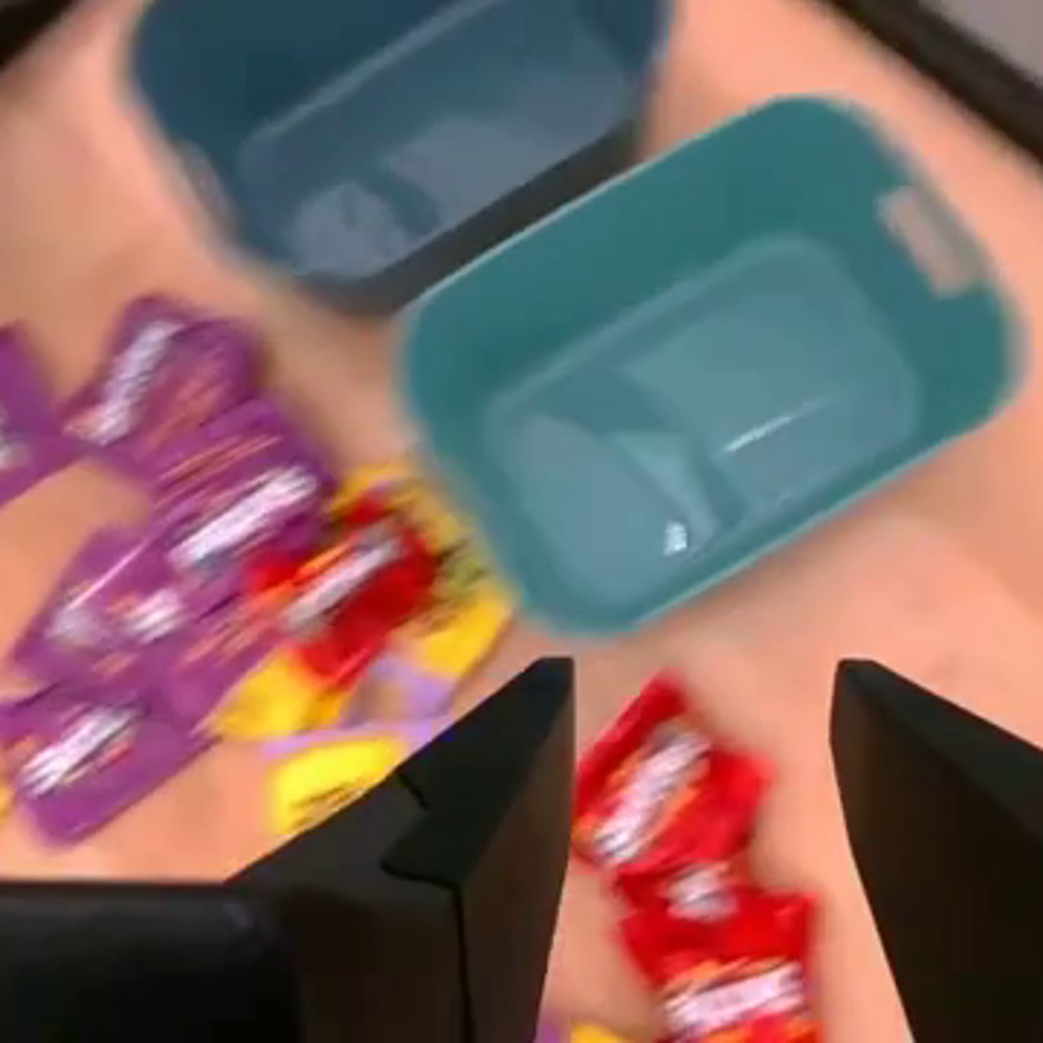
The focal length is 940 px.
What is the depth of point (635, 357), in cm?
41.0
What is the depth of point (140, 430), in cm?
41.2
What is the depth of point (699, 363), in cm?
40.8
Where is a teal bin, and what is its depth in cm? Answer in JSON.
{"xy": [702, 378], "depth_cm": 40.7}
